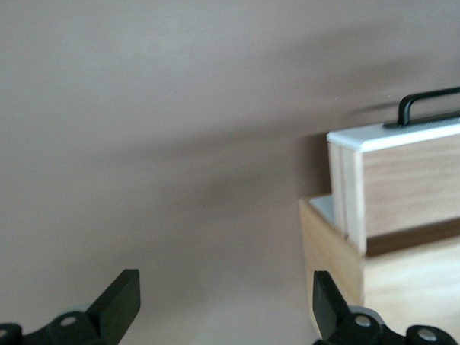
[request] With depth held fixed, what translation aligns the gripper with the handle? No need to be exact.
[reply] right by 8 inches; up by 5 inches
